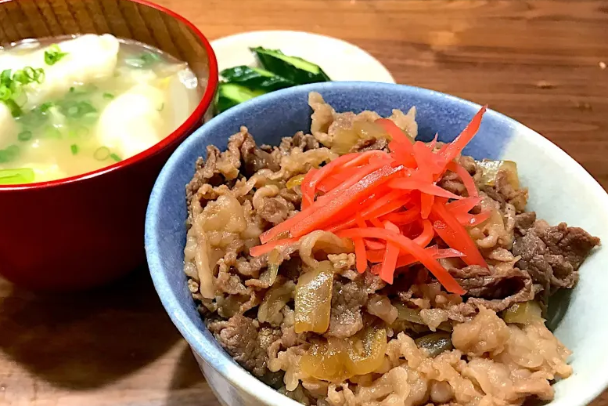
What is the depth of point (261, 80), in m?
0.328
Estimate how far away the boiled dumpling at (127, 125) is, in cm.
24.9
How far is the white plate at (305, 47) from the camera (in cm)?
36.3
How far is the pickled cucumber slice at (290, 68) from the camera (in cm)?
33.5
